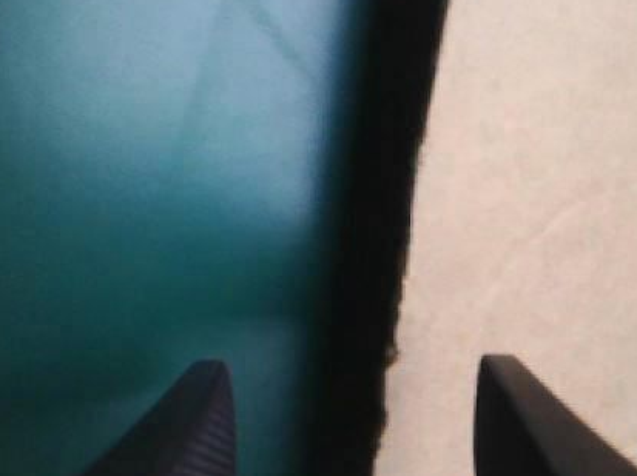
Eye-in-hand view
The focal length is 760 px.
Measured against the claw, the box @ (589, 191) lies right.
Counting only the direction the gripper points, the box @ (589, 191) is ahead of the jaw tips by 5.9 cm.
